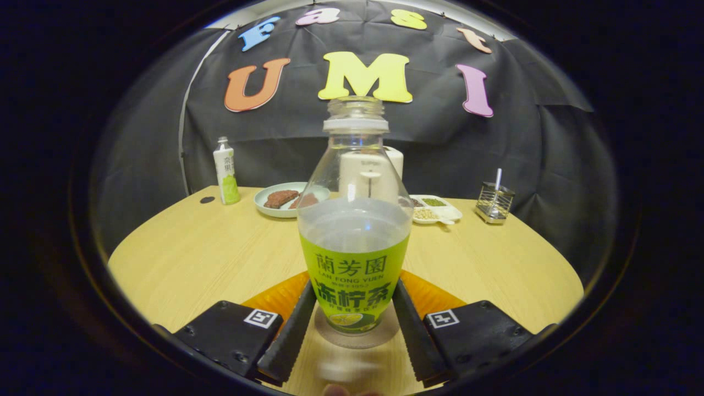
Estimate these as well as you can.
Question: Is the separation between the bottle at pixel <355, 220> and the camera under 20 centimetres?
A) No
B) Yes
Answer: B)

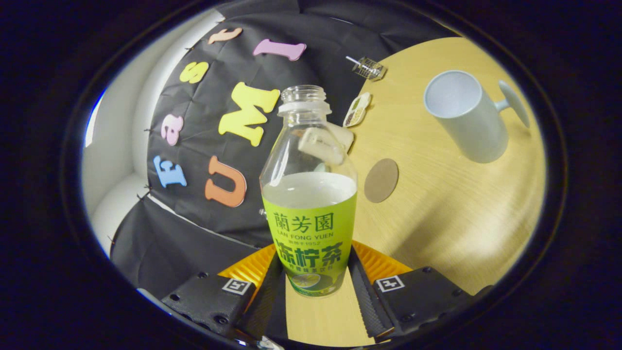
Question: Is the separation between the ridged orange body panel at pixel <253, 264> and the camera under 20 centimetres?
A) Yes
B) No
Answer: A)

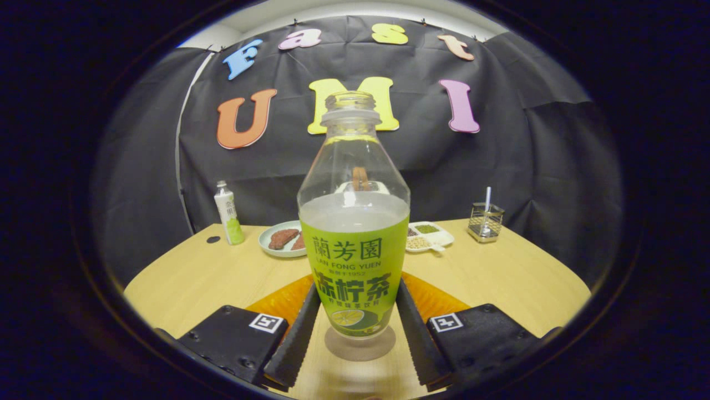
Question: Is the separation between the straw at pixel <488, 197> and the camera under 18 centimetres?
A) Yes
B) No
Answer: B)

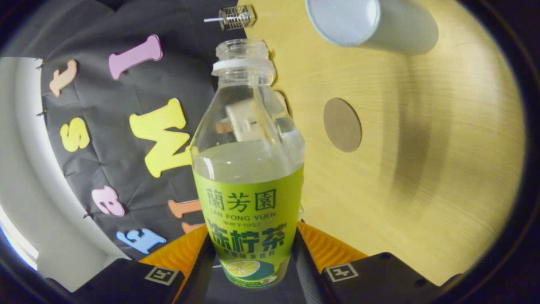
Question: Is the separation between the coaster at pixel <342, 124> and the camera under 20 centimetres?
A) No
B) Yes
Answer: A)

